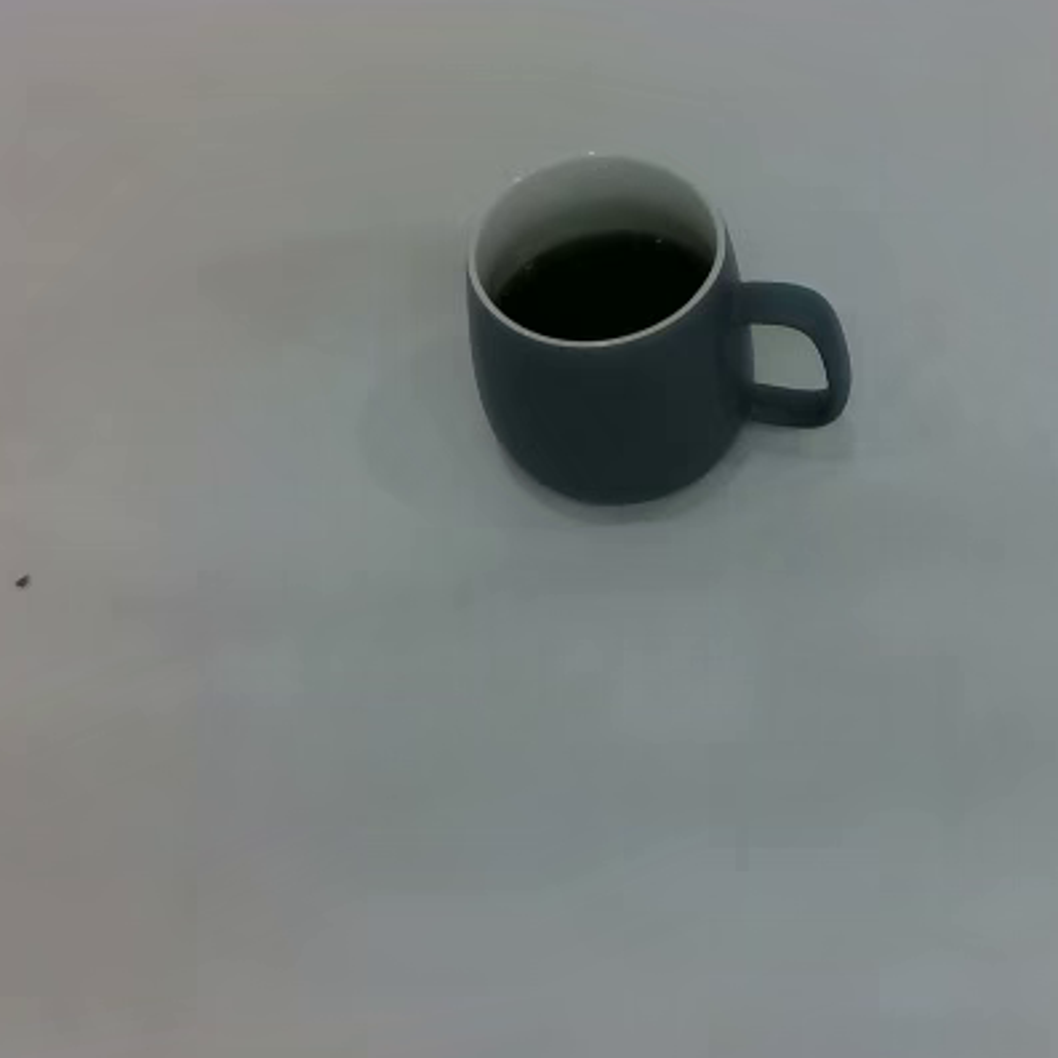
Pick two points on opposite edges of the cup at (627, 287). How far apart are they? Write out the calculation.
Physical size ~ 11.3 cm
Endpoints: (572, 162), (707, 469)
Size in the image = sqrt((707 - 572)**2 + (469 - 162)**2) = 335 px
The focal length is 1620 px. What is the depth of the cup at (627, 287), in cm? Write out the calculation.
Distance = focal length * physical size / size in the image = 1620 * 11.3 / 335 = 54.6 cm
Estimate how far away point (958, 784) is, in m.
0.514
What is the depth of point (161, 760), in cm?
51.6
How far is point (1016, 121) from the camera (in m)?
0.657
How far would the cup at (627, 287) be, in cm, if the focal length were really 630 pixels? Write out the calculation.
Distance = focal length * physical size / size in the image = 630 * 11.3 / 335 = 21.3 cm
